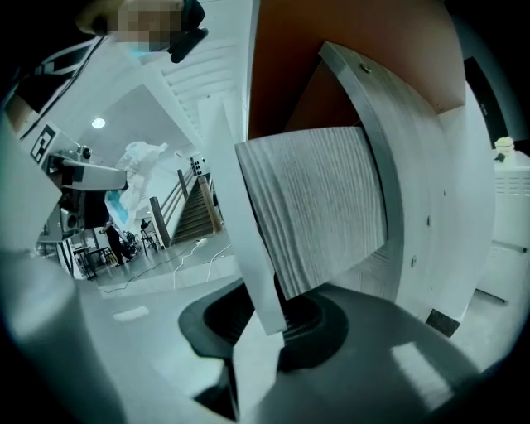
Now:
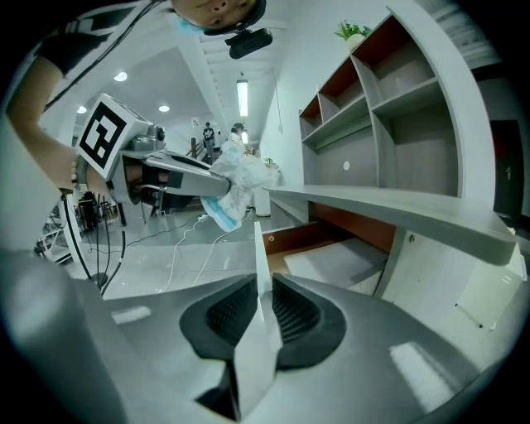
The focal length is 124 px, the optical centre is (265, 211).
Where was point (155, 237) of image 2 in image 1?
[155, 269]
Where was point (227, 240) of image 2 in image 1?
[224, 255]
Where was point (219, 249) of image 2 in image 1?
[217, 266]
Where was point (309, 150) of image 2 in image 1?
hidden
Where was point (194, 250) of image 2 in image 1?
[193, 273]
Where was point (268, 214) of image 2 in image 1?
hidden
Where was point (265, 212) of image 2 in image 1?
hidden
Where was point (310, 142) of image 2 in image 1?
hidden
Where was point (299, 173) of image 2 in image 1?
hidden
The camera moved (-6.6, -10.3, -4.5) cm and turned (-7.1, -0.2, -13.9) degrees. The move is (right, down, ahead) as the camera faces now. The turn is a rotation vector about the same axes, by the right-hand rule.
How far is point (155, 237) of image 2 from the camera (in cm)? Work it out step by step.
Match in image 1: (155, 269)
Lens distortion: too large to triangulate
Depth by eye: about 120.5 cm
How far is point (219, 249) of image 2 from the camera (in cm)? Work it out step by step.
Match in image 1: (217, 266)
Lens distortion: too large to triangulate
Depth by eye: about 102.2 cm
